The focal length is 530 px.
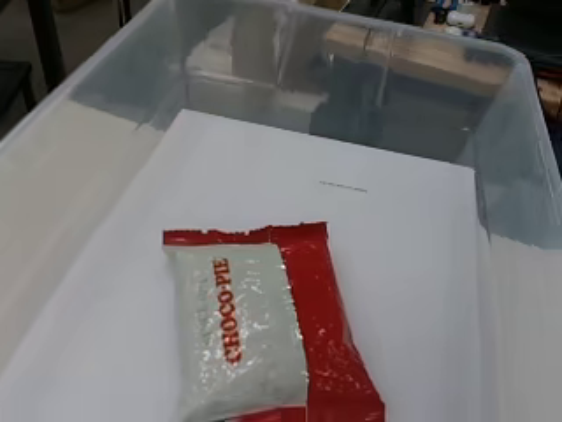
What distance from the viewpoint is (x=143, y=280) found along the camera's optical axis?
0.284 meters

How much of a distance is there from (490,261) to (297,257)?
0.390ft

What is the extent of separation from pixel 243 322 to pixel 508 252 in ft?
0.509

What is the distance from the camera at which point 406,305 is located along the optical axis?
286 mm

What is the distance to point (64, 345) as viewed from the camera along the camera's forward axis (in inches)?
10.07

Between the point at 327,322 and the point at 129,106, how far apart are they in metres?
0.205

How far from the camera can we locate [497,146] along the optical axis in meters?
0.362

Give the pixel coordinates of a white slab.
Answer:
(394,264)

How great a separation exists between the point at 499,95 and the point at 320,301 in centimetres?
22.8

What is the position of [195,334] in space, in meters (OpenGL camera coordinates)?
(-0.039, -0.055, -0.239)

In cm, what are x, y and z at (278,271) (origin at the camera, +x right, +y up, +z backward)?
(-0.3, -3.0, -26.5)

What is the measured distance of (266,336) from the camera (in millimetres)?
237

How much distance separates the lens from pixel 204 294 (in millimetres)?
252

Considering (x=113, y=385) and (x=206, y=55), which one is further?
(x=206, y=55)

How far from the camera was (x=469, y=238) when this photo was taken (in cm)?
32.5

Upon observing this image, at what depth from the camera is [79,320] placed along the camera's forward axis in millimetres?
265

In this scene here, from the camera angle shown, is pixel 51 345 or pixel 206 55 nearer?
pixel 51 345
